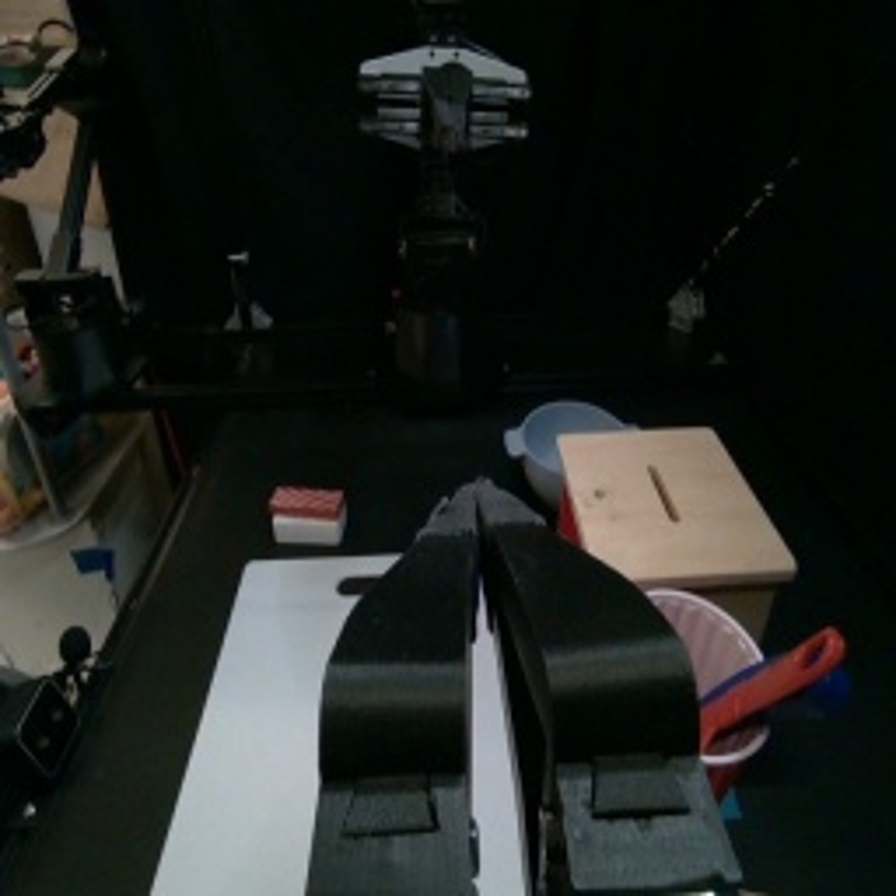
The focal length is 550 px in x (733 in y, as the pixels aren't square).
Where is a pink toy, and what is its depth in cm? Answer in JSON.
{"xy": [313, 516], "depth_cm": 57.7}
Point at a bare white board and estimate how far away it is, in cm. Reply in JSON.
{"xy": [281, 719], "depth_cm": 44.2}
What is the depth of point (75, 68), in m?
0.664
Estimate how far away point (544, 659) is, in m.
0.077
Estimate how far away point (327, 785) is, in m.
0.071
